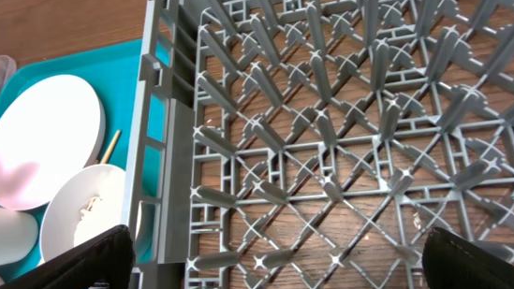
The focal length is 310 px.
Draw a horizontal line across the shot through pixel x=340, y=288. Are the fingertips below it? no
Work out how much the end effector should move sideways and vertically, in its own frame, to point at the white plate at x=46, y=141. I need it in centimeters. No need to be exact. left 32 cm, then down 11 cm
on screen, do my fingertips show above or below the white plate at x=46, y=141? below
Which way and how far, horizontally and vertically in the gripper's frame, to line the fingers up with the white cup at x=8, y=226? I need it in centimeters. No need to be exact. left 31 cm, then down 17 cm
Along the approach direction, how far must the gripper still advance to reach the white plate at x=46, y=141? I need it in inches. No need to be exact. 12 in
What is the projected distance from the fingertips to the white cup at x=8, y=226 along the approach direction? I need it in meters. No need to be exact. 0.19 m
